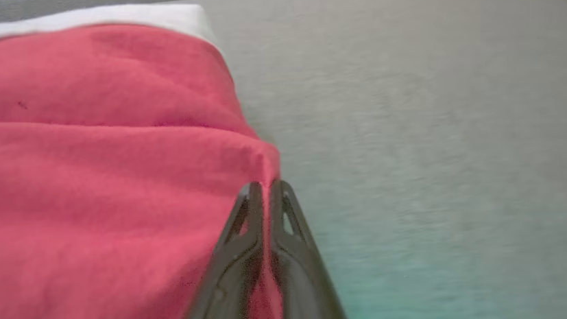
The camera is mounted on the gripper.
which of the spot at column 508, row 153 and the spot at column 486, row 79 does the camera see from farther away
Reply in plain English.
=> Of the spot at column 508, row 153 and the spot at column 486, row 79, the one sitting further away is the spot at column 486, row 79.
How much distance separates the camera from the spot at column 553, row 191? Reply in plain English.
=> Measured from the camera, the spot at column 553, row 191 is 14.0 cm away.
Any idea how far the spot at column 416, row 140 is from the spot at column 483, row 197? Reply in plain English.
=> The spot at column 416, row 140 and the spot at column 483, row 197 sit about 3.5 cm from each other.
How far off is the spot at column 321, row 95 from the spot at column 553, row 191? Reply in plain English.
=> As the crow flies, the spot at column 553, row 191 to the spot at column 321, row 95 is 10.6 cm.
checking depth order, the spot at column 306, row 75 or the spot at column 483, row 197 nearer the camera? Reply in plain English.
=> When the spot at column 306, row 75 and the spot at column 483, row 197 are compared by distance to the camera, the closer is the spot at column 483, row 197.
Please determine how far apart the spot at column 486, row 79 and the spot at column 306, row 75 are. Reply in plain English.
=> Measured in 3D, the distance from the spot at column 486, row 79 to the spot at column 306, row 75 is 9.4 cm.
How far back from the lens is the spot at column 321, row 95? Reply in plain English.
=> The range from the camera to the spot at column 321, row 95 is 17.4 cm.
